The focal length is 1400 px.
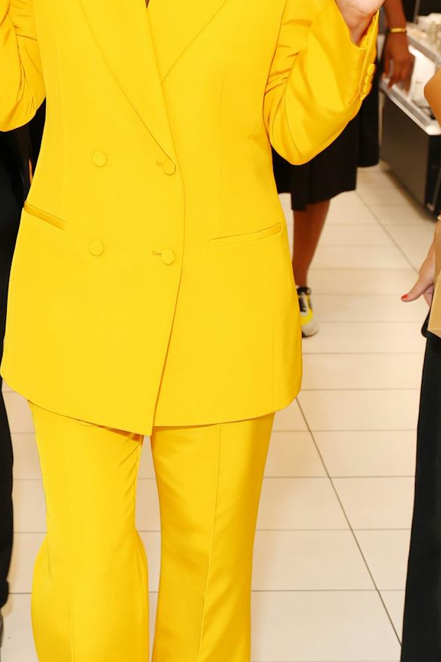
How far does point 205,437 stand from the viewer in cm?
220

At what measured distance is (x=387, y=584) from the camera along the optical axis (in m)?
3.46

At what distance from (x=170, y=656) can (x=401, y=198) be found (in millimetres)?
4885

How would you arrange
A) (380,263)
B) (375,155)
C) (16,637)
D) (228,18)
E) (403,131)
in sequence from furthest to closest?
(403,131) > (380,263) > (375,155) > (16,637) > (228,18)

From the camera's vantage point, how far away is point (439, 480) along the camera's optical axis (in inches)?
103

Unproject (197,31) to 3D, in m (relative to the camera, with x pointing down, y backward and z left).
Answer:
(-0.44, -2.02, 0.03)

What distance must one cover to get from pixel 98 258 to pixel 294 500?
1.88m

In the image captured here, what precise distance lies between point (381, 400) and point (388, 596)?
122cm

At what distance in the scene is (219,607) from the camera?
7.65 ft

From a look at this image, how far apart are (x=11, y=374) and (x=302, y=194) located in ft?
8.64

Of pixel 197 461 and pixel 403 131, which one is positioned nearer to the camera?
pixel 197 461

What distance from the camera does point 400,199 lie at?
6994 mm

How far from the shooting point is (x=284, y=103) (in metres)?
2.11

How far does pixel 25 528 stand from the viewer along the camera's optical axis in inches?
144

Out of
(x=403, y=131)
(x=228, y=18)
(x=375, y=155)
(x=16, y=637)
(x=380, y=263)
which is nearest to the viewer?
(x=228, y=18)

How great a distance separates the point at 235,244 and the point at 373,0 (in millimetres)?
418

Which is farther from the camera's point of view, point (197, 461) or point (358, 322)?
point (358, 322)

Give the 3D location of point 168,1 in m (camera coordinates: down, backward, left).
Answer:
(-0.48, -2.02, 0.07)

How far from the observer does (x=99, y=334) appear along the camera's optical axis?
6.91 feet

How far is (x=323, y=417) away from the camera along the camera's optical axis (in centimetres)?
441

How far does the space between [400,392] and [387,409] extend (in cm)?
16

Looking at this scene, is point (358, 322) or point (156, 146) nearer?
point (156, 146)

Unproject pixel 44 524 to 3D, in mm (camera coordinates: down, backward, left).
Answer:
(502, -3665, 458)
